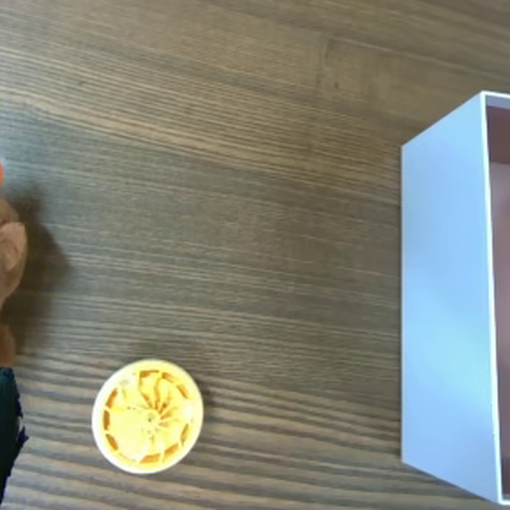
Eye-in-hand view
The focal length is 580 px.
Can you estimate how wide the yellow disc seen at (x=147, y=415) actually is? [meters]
0.051 meters or so.

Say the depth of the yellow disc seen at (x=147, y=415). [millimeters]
Its depth is about 270 millimeters.

